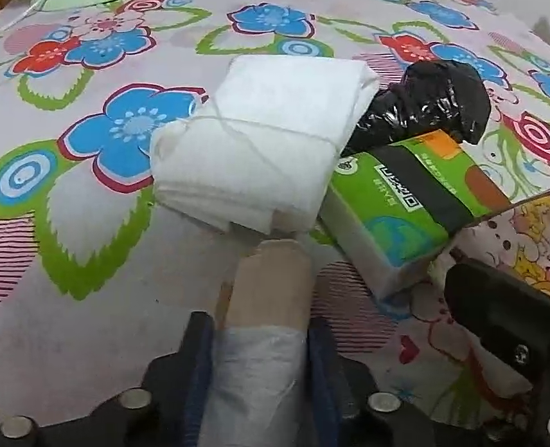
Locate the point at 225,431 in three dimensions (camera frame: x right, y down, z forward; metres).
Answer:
(-0.012, 0.054, 0.092)

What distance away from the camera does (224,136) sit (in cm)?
14.4

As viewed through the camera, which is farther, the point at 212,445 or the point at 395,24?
the point at 395,24

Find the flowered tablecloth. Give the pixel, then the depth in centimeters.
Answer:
[6, 262], 13.7 centimeters

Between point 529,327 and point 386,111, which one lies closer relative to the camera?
point 529,327

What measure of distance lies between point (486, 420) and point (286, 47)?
0.861ft

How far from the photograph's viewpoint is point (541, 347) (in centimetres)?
6.6

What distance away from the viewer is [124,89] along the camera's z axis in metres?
0.224

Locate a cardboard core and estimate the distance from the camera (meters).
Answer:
(250, 410), 0.095 meters

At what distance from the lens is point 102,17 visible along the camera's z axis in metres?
0.313

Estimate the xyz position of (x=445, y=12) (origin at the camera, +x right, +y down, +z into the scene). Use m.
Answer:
(0.206, -0.249, 0.390)

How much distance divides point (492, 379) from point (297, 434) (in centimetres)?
6.6

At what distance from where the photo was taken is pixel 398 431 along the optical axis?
6.7 centimetres

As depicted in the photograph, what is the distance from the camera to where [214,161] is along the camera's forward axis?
5.50 inches

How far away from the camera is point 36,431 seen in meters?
0.062

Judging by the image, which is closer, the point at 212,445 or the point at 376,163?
the point at 212,445

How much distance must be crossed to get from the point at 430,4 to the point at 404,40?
170mm

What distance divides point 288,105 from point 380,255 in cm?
6.7

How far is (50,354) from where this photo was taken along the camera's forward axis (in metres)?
0.115
